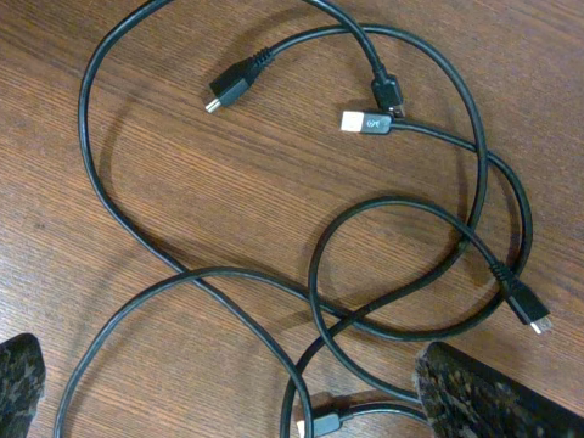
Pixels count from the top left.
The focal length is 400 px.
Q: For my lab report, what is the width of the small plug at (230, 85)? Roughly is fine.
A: 2 cm
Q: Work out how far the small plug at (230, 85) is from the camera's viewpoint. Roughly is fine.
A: 24 cm
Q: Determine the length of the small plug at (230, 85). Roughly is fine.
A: 5 cm
